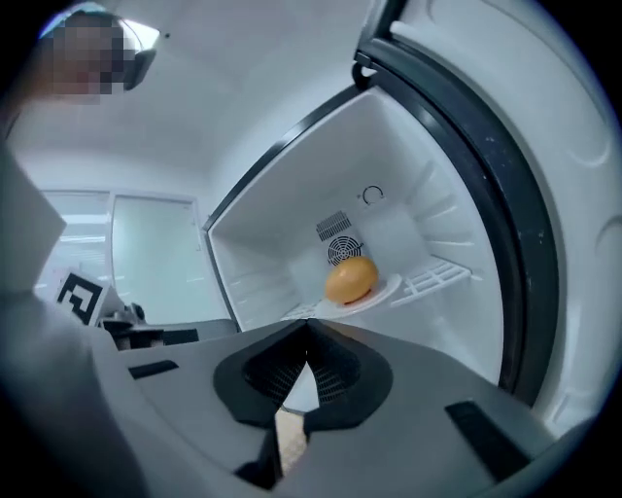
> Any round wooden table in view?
No.
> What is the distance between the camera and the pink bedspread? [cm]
There isn't a pink bedspread in this view.
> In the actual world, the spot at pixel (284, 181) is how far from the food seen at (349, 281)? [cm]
19.1 centimeters.
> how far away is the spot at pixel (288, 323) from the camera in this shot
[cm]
9.7 centimeters.
